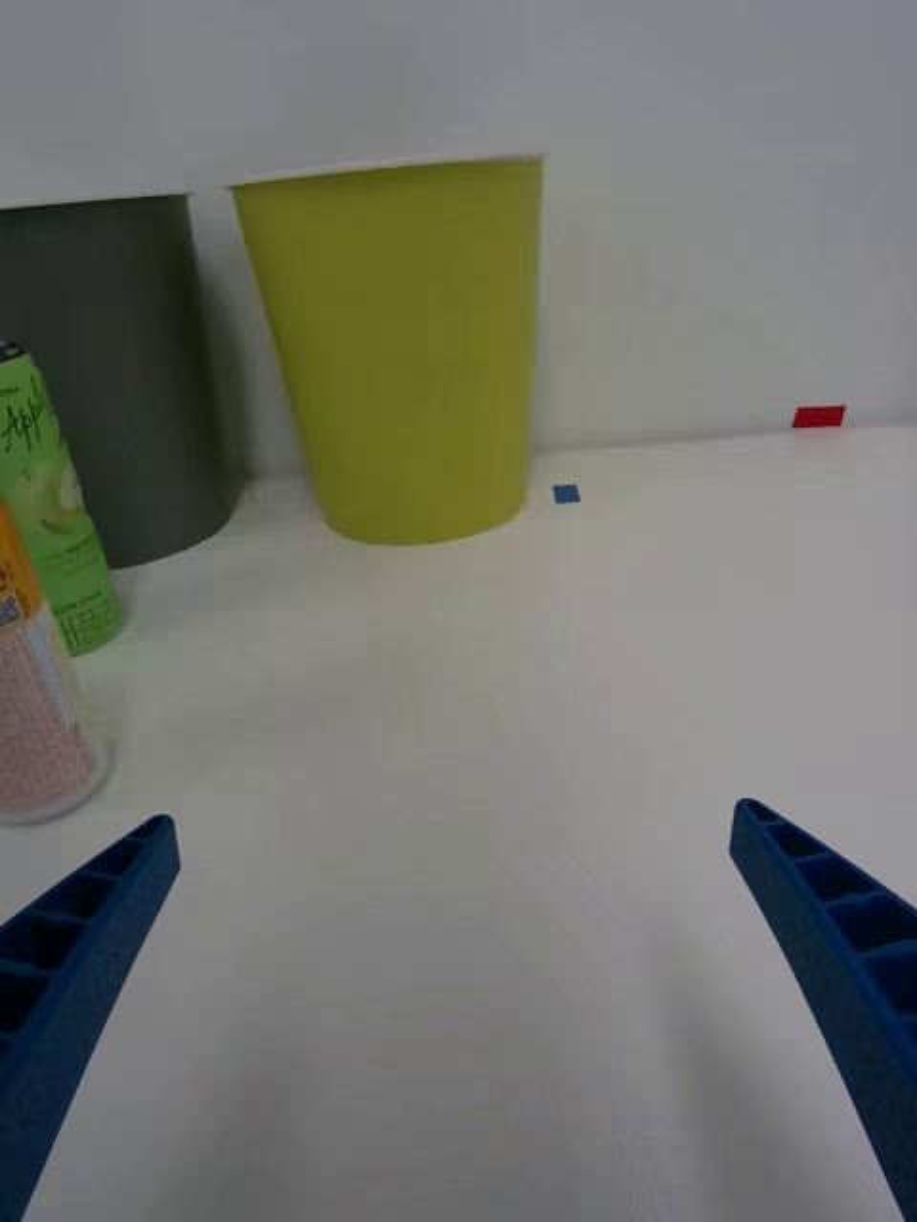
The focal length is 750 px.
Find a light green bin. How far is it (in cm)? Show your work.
Pixel: (402, 342)
Endpoints: (386, 165), (406, 545)
Apparent span = sqrt((406 - 386)^2 + (545 - 165)^2) = 381 px
Physical span ≈ 23.1 cm
Distance = focal length * physical span / apparent span = 750 * 23.1 / 381 = 45.5 cm
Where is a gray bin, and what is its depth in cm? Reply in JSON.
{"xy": [106, 382], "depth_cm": 47.7}
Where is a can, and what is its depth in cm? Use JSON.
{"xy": [37, 715], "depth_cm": 28.8}
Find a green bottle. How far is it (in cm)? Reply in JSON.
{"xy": [54, 527], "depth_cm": 39.7}
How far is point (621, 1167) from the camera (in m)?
0.187
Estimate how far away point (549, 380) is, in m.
0.662
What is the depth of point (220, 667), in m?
0.409
